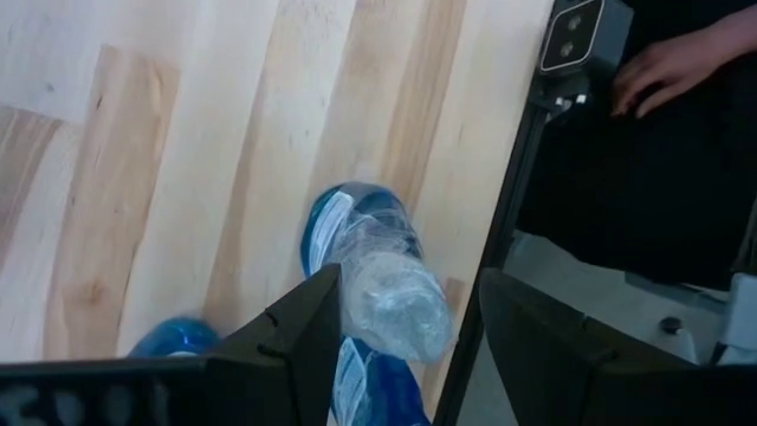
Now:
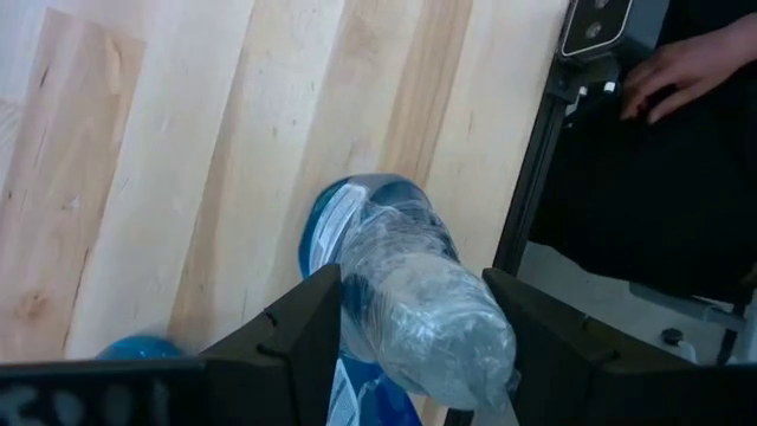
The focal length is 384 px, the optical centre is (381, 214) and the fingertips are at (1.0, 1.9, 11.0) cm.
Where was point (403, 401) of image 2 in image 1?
[402, 366]
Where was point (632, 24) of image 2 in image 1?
[597, 45]
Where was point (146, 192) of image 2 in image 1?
[183, 197]
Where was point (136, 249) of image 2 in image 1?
[175, 245]
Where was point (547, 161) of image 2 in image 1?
[530, 162]
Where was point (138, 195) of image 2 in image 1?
[177, 200]
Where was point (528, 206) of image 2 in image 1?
[513, 203]
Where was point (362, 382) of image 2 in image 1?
[368, 352]
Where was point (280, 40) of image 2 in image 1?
[295, 62]
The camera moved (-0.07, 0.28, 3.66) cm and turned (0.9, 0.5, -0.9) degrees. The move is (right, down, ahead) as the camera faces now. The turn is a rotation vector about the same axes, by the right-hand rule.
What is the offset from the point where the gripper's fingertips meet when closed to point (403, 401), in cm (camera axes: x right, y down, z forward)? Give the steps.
Match in image 1: (402, 366)
Lens distortion: small
With the camera's turn undone = (402, 366) rotated by (-0.9, -0.5, 0.9) degrees = (396, 373)
Disparity in y = 373 - 401 = -28 px
Pixels from centre = 373 - 214 = 159 px
Depth = (focal length * move down - pixels from centre * move ahead) / disparity = (384 * 0.28 - 159 * 3.66) / (-28) = (107.52 - 581.94) / (-28) = -474.42 / (-28) = 16.9 cm
Right of the camera = (x - centre x) * depth / focal length = (403 - 381) * 16.9 / 384 = 1.0 cm
Down from the camera = (y - centre y) * depth / focal length = (401 - 214) * 16.9 / 384 = 8.2 cm
From the fingertips = (right, down, depth) - fingertips = (1.0, 8.2, 16.9) - (1.0, 1.9, 11.0) = (0.0, 6.3, 5.9) cm
Between the fingers? no
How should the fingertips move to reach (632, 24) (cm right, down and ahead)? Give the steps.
Match in image 1: (597, 45)
Lens distortion: small
With the camera's turn undone = (597, 45) rotated by (-0.9, -0.5, 0.9) degrees = (594, 56)
Disparity in x = 594 - 632 = -38 px
Pixels from centre = 594 - 381 = 213 px
Depth = (focal length * move right - pixels from centre * move ahead) / disparity = (384 * (-0.07) - 213 * 3.66) / (-38) = (-26.88 - 779.58) / (-38) = -806.46 / (-38) = 21.2 cm
Right of the camera ~ 14.0 cm
Down from the camera ~ -10.7 cm
From the fingertips = (right, down, depth) - fingertips = (14.0, -10.7, 21.2) - (1.0, 1.9, 11.0) = (13.0, -12.6, 10.2) cm
Between the fingers? no
